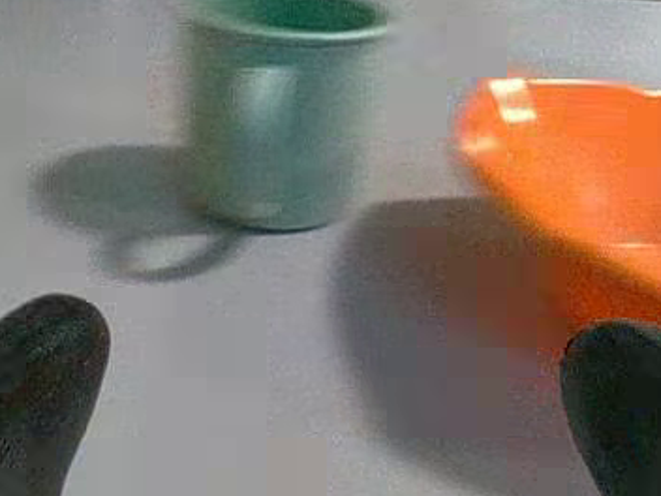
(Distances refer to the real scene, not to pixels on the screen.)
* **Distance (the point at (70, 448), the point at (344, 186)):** 0.246m
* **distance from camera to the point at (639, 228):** 0.329m
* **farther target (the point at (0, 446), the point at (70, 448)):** The point at (70, 448)
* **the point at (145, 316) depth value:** 0.256m
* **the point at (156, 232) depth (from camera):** 0.303m
